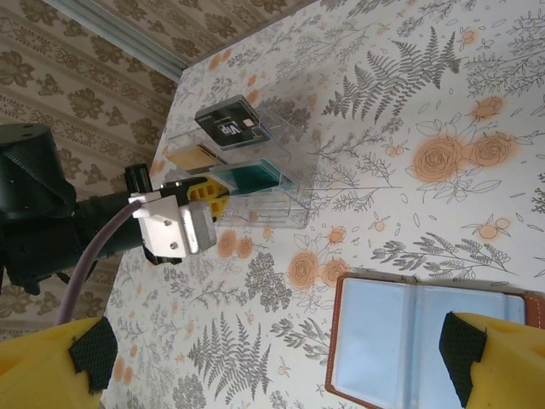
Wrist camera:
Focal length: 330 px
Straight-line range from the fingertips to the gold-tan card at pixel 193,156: 14.1 in.
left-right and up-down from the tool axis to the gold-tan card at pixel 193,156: Left 4.0 in, then down 2.1 in.
